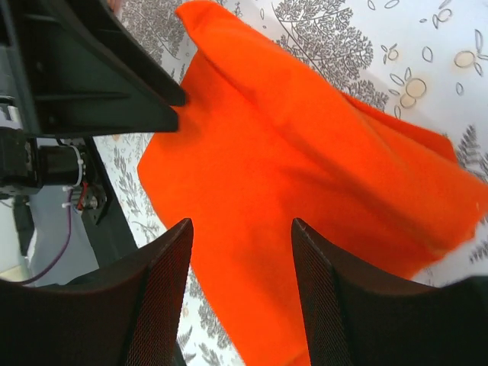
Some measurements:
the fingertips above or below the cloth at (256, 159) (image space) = below
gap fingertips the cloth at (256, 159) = 7.7 cm
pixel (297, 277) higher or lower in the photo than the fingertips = lower
